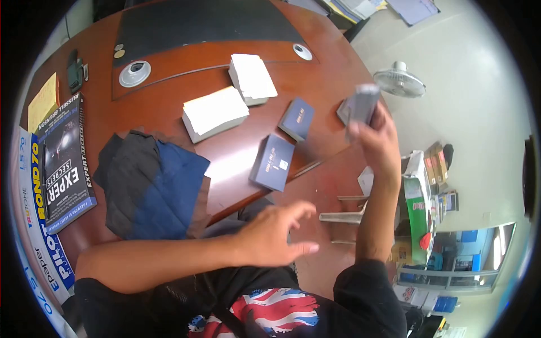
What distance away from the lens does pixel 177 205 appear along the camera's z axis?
8.43 inches

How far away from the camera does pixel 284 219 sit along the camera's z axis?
23.8 cm

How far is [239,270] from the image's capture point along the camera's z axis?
33.3 cm

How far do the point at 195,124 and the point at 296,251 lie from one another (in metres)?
0.23

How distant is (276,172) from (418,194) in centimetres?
128.3

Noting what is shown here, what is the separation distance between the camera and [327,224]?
1336 millimetres

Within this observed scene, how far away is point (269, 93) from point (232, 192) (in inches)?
8.67

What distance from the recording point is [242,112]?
9.74 inches

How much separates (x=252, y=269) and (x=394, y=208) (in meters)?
0.32

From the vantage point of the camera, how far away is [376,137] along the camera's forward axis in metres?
0.21

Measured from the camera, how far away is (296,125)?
1.046 ft

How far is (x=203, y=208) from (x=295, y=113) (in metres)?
0.24

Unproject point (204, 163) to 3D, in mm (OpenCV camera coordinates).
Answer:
(-106, -23, 251)

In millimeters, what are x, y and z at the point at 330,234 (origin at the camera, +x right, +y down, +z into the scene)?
(479, 471, 1339)

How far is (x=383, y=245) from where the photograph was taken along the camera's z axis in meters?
0.29

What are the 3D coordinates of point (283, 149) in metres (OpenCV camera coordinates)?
(0.017, -0.048, 0.297)

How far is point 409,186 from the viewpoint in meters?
1.00

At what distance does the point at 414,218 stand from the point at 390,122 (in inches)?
52.96
